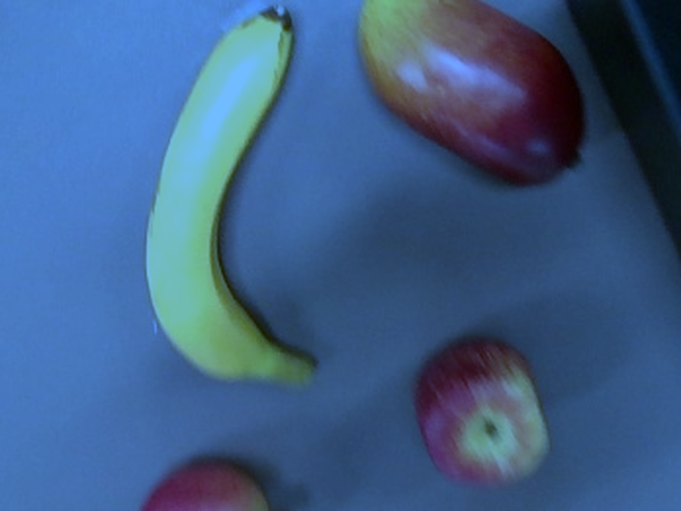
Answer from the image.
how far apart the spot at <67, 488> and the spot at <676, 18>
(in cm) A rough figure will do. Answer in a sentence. The vector from the spot at <67, 488> to the spot at <676, 18> has a length of 41cm.
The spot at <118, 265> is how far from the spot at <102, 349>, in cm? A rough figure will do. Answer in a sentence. The distance separating the spot at <102, 349> and the spot at <118, 265> is roughly 5cm.
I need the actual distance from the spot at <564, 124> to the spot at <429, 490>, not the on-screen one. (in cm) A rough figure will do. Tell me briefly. Straight-line distance, the spot at <564, 124> to the spot at <429, 490>: 23cm.
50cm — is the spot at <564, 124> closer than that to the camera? Yes
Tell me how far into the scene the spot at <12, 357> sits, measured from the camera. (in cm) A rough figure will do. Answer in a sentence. As far as I can tell, the spot at <12, 357> is 41cm from the camera.
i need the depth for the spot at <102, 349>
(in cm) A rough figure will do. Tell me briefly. The camera depth at the spot at <102, 349> is 41cm.
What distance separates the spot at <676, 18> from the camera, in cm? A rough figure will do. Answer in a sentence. As far as I can tell, the spot at <676, 18> is 38cm from the camera.
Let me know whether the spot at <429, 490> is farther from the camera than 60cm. No
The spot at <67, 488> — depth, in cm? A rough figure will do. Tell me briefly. The camera depth at the spot at <67, 488> is 44cm.
